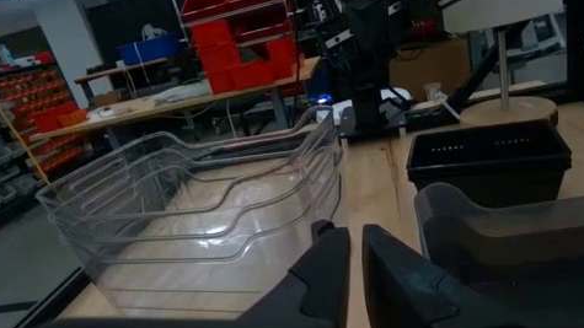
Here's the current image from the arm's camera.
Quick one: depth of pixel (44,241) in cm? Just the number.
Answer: 315
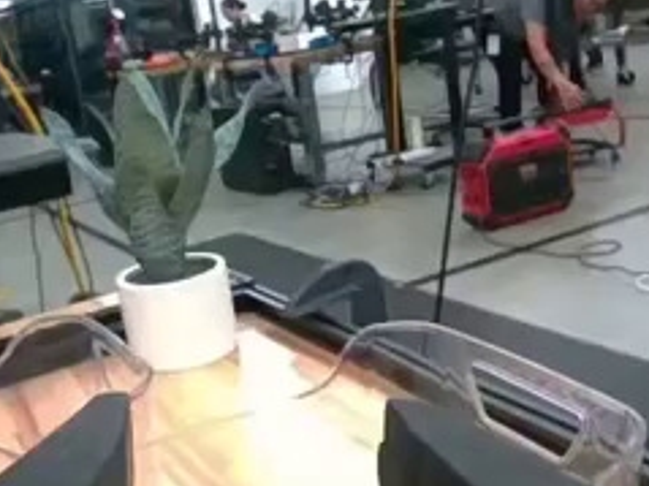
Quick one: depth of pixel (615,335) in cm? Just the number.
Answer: 276
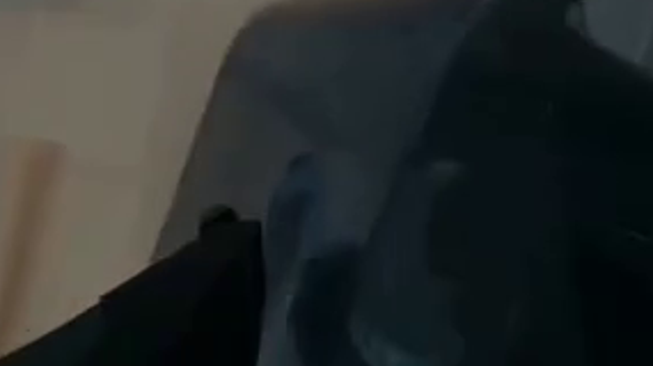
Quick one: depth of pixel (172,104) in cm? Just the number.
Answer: 26
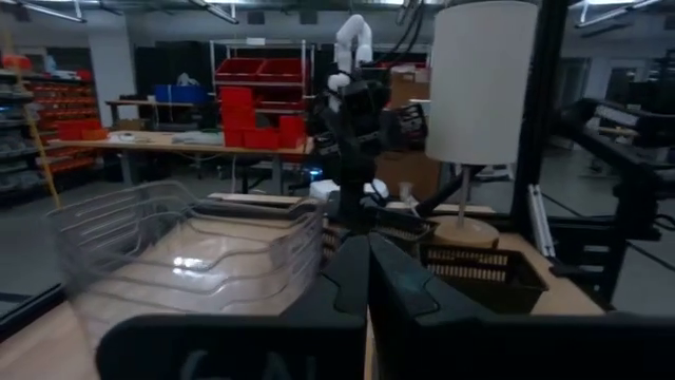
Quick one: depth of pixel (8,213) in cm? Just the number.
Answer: 318
